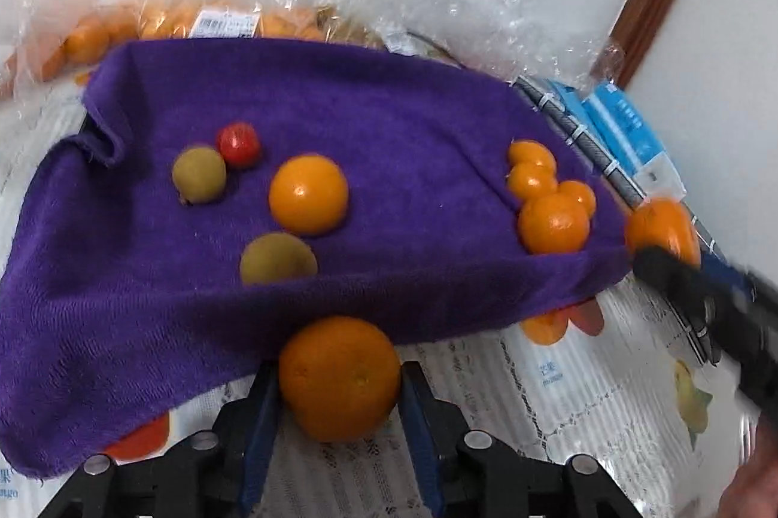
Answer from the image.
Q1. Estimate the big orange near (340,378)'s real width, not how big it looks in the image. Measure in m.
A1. 0.037 m

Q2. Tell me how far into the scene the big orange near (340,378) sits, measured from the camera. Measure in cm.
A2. 10.0 cm

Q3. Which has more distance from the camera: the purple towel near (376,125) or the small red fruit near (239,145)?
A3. The purple towel

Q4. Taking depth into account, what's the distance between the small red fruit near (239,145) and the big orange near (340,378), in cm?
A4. 12.1 cm

